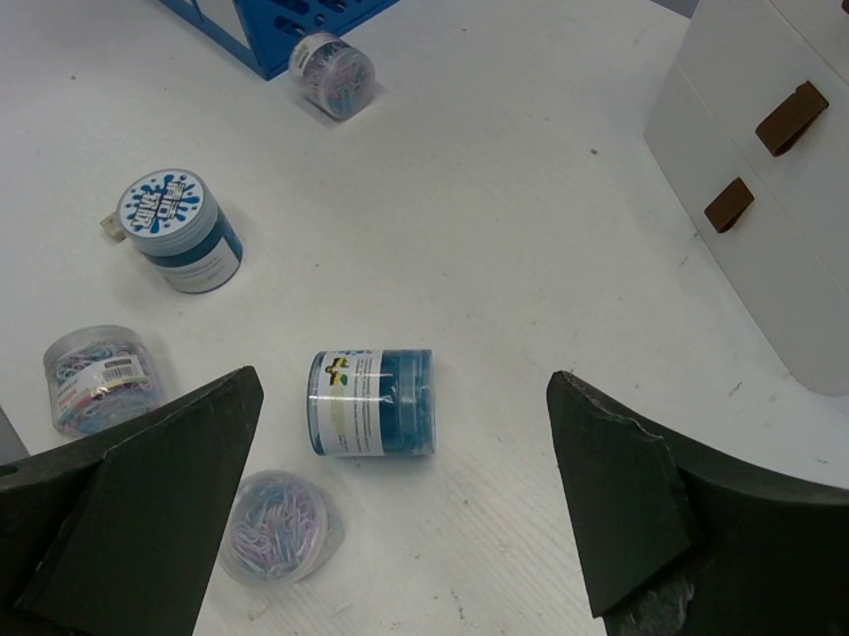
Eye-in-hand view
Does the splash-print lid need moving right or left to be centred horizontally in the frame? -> right
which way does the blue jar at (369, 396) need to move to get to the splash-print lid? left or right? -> left
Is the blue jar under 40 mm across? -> no
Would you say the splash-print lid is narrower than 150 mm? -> yes
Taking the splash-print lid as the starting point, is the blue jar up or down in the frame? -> down
